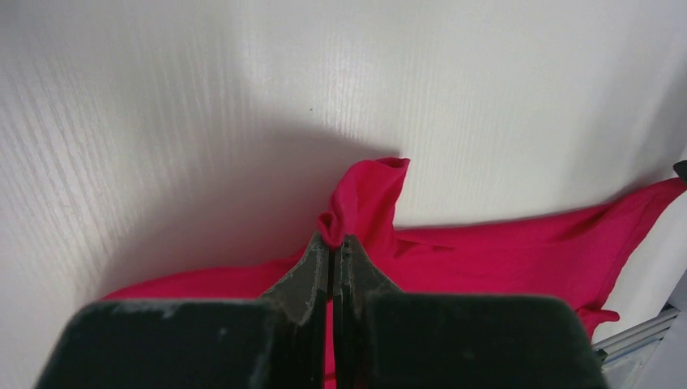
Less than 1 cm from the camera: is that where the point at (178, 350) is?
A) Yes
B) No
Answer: B
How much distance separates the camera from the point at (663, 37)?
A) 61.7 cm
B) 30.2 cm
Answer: B
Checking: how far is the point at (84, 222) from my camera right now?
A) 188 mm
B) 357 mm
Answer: A
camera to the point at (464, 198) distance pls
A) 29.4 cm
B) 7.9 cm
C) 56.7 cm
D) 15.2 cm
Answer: A
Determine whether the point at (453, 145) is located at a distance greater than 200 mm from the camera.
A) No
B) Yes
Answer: B
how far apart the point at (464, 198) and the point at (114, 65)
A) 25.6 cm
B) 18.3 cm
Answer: A
